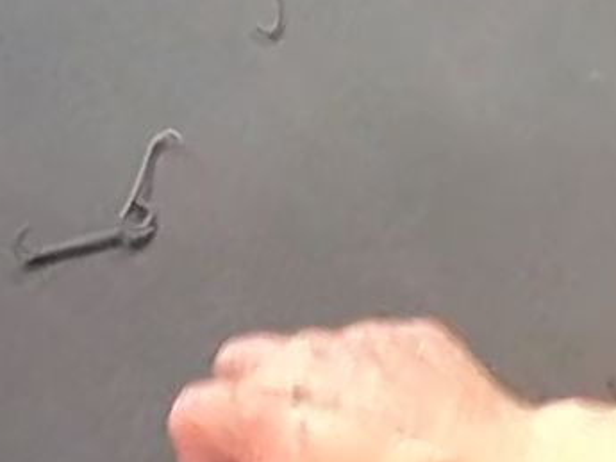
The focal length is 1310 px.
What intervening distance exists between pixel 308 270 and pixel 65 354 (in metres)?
0.085

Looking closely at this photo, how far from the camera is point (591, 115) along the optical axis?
46.5 centimetres

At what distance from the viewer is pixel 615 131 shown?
1.508 feet

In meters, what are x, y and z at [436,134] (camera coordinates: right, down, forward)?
(0.046, -0.034, 0.464)

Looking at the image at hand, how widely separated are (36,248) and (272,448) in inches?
5.68

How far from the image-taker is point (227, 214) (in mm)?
454

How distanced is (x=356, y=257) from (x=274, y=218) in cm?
3.2

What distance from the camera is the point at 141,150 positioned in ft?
1.520

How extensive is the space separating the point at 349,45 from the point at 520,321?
0.124m

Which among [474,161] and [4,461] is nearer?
[4,461]

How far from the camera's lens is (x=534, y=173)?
0.455 metres

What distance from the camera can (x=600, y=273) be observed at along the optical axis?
43.3cm

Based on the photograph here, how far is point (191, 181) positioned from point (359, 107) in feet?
0.218

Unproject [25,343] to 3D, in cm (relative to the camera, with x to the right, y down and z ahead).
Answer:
(-9.2, 3.7, 42.9)

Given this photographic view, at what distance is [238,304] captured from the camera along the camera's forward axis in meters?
0.440

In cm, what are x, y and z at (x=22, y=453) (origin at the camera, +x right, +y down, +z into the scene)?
(-8.9, 7.0, 40.9)

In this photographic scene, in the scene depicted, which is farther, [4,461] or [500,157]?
[500,157]

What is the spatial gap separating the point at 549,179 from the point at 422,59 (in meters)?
0.068

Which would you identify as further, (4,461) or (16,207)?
(16,207)

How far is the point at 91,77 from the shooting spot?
1.563ft

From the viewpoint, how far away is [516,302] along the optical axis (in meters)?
0.436
